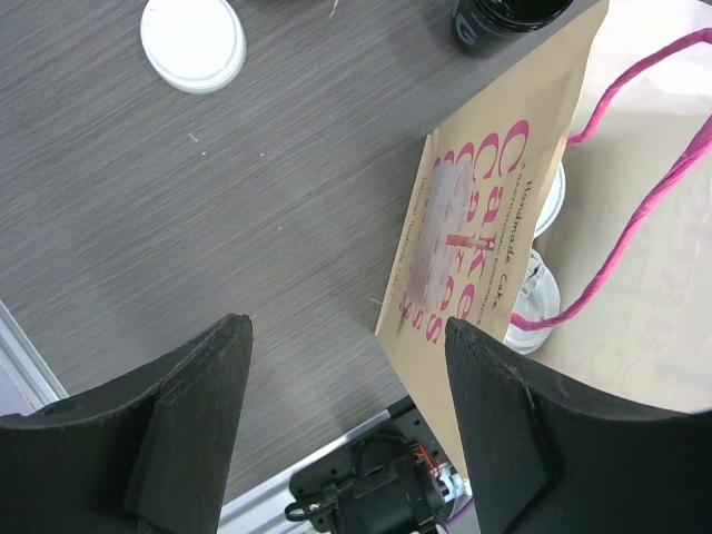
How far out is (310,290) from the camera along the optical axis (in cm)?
44.1

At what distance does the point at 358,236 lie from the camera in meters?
0.439

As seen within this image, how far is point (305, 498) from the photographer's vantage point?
0.458 meters

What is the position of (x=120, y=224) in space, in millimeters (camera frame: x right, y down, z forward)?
(-230, -44, 423)

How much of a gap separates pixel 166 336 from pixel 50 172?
0.626ft

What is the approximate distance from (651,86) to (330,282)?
302mm

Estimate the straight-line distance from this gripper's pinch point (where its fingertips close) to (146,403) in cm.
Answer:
8.1

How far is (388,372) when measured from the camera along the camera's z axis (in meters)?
0.455

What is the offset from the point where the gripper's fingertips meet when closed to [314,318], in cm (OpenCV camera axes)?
(-4.0, 3.2, 29.5)

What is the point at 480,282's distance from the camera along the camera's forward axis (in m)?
0.222

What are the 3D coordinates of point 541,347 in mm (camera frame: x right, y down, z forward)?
(152, 64, 358)

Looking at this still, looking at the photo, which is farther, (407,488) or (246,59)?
(246,59)

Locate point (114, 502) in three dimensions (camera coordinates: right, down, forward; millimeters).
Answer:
(-37, 35, 65)

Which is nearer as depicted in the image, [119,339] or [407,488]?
[407,488]

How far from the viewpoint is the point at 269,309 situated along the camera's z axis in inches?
17.33

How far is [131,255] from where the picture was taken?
1.399 ft

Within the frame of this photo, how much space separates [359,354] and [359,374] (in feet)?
0.070

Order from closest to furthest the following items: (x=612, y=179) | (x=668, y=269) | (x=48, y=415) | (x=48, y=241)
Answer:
(x=48, y=415) → (x=668, y=269) → (x=612, y=179) → (x=48, y=241)

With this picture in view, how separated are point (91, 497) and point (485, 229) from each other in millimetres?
211

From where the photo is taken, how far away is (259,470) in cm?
45.6

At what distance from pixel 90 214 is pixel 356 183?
26.0cm

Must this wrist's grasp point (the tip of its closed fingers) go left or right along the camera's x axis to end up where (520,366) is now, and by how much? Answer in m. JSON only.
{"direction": "right", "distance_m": 0.039}

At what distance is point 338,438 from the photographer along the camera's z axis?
45.9 cm

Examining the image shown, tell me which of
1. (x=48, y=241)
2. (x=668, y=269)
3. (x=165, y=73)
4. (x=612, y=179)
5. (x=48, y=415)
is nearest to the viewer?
(x=48, y=415)

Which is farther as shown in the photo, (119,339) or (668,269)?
(119,339)

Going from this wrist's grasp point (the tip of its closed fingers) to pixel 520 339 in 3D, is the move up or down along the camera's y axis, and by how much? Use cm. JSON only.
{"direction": "down", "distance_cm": 3.5}

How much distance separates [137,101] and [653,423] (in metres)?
0.473
